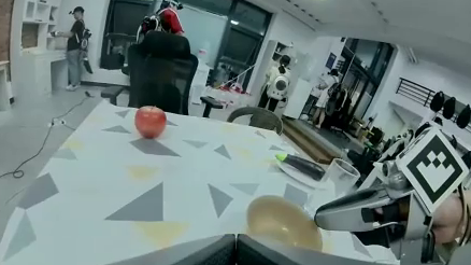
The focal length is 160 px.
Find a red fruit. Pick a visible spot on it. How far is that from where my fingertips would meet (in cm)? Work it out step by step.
Where the fingertips would meet: at (245, 229), depth ≈ 11.0 cm
Red fruit: at (151, 123), depth ≈ 35.6 cm
Forward = object depth - fingertip depth = 35.6 - 11.0 = 24.6 cm
Right of the fingertips ≈ -20.4 cm
Down from the fingertips ≈ -12.8 cm
Straight-line distance = √(forward² + right² + down²) = √(24.6² + (-20.4)² + (-12.8)²) = 34.4 cm
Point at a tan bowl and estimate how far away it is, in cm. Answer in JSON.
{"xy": [282, 222], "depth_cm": 25.5}
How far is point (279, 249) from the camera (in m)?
0.082
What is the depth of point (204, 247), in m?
0.083
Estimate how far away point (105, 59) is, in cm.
266.5
